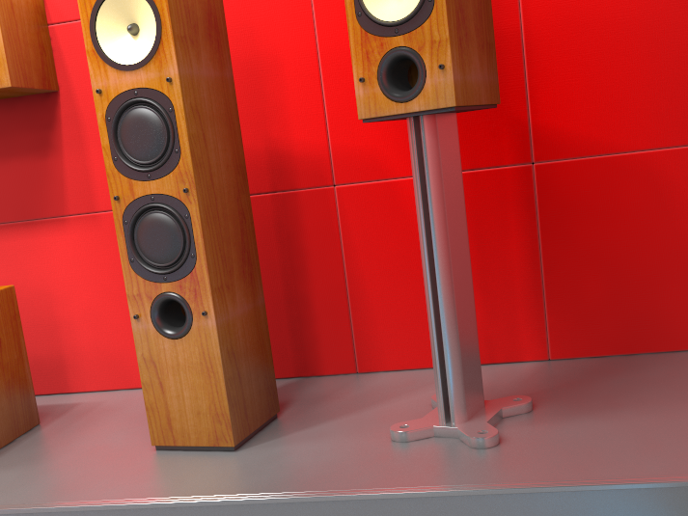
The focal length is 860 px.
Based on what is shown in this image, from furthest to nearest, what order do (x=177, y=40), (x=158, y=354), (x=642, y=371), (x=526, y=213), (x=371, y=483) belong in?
1. (x=526, y=213)
2. (x=642, y=371)
3. (x=158, y=354)
4. (x=177, y=40)
5. (x=371, y=483)

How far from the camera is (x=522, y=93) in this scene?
2.08m

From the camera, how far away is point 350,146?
7.14 feet

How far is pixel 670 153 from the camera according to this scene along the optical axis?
2041 mm

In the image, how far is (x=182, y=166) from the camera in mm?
1698

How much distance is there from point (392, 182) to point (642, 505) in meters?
1.05

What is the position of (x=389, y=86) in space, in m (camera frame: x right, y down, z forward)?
(0.08, -0.32, 1.61)

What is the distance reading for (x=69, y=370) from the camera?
2418mm

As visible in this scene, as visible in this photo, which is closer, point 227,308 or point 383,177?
point 227,308

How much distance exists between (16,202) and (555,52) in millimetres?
1476

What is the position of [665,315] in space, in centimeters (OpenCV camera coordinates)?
(79, 14, 210)

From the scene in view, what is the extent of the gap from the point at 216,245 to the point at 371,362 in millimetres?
669

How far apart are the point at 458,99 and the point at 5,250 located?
1.45 m

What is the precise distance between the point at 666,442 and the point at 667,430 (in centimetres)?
6

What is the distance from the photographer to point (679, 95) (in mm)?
2018

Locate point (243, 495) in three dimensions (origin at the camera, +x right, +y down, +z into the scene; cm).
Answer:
(-18, 43, 153)

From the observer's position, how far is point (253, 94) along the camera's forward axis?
220cm

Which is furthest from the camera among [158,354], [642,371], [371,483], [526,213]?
[526,213]

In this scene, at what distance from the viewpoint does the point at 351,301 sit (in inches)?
88.1

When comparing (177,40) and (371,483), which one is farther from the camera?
(177,40)

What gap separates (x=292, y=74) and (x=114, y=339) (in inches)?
34.6

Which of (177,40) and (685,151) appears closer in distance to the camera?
(177,40)

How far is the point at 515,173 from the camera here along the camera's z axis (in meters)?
2.11
